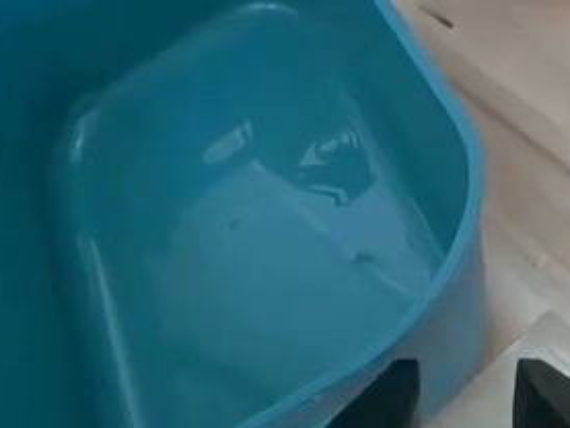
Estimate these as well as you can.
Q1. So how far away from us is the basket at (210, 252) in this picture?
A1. 0.235 m.

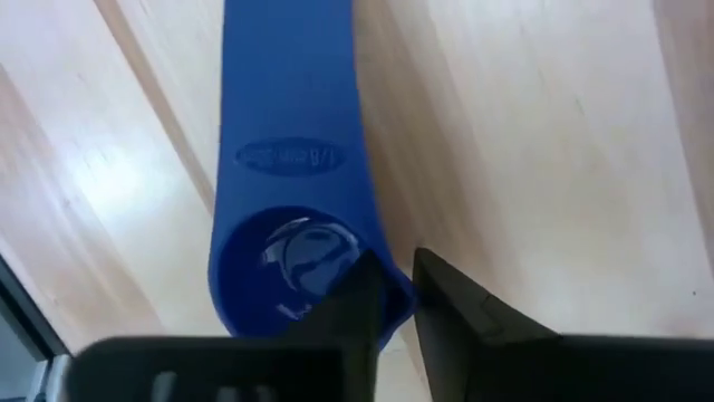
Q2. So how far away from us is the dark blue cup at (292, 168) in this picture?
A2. 0.088 m.

